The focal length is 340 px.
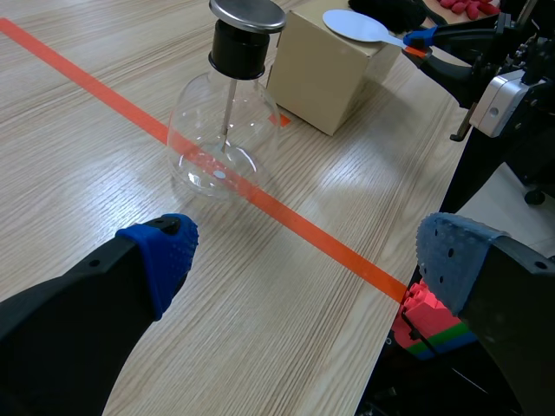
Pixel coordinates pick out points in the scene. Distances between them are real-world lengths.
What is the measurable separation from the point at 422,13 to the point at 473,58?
0.127m

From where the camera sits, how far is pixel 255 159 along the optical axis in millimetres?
278

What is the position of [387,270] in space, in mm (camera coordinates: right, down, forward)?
(97, 51, 310)

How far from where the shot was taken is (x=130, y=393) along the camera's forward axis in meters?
0.210

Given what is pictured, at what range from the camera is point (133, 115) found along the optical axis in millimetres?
347

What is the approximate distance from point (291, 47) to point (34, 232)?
0.957 feet

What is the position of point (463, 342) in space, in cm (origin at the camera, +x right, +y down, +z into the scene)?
(14.5, 10.1, 26.7)

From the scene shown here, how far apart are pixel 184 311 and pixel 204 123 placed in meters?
0.138

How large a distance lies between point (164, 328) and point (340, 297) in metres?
0.139

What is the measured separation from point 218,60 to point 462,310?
8.14 inches

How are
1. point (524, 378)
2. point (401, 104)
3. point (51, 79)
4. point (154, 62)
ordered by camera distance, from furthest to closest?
point (401, 104), point (154, 62), point (51, 79), point (524, 378)

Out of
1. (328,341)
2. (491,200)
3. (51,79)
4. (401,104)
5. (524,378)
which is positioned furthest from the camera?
(491,200)

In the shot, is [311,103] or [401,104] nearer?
[311,103]

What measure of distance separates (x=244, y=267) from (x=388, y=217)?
0.162 m

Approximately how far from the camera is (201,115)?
249 millimetres

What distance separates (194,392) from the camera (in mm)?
219

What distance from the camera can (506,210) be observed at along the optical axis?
5.081ft

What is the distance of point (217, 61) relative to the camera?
228 mm

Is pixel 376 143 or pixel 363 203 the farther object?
pixel 376 143

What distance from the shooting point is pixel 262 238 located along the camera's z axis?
0.298m

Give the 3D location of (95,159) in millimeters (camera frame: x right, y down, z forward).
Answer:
(-166, -50, 305)

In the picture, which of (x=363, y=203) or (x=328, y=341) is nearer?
(x=328, y=341)

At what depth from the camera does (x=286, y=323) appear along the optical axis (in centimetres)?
26.0
